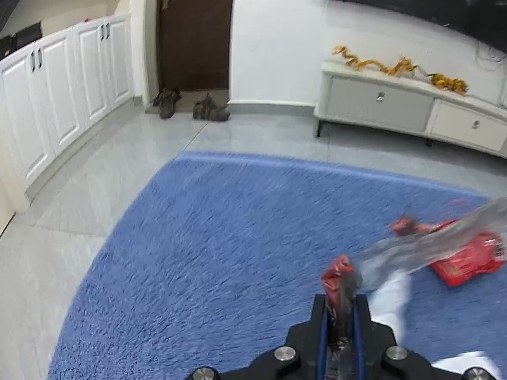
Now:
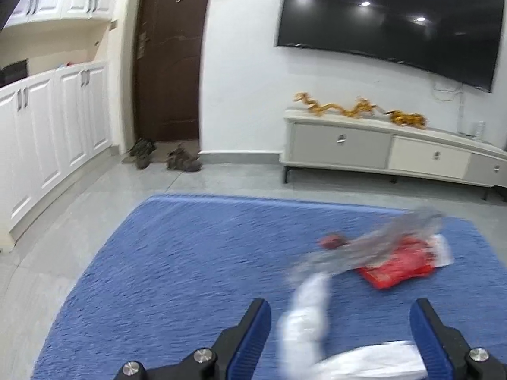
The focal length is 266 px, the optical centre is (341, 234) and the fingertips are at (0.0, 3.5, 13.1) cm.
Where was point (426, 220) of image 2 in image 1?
[502, 213]
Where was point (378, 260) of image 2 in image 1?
[451, 253]
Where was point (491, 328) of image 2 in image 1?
out of view
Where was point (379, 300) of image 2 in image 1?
[448, 297]
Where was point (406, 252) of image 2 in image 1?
[476, 244]
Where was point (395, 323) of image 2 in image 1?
[466, 326]
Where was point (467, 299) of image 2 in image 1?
out of view
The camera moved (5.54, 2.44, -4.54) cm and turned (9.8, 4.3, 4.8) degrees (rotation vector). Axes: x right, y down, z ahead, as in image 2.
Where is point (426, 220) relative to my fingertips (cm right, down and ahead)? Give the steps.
Same point in image 1: (502, 213)
Lens distortion: too large to triangulate
Depth by eye ≈ 30.2 cm
Right of the camera ≈ 10.0 cm
Down from the camera ≈ -1.6 cm
From the fingertips = (right, down, depth) - fingertips = (10.0, -1.6, 30.2) - (0.0, 3.5, 13.1) = (10.0, -5.1, 17.1) cm
Between the fingers? no
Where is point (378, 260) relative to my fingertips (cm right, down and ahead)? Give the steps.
Same point in image 1: (451, 253)
Lens distortion: too large to triangulate
Depth by eye ≈ 29.9 cm
Right of the camera = (x - centre x) · depth / focal length = (378 - 341) · 29.9 / 266 = 4.2 cm
Down from the camera = (y - centre y) · depth / focal length = (260 - 234) · 29.9 / 266 = 2.9 cm
From the fingertips = (right, down, depth) - fingertips = (4.2, 2.9, 29.9) - (0.0, 3.5, 13.1) = (4.2, -0.6, 16.8) cm
Between the fingers? no
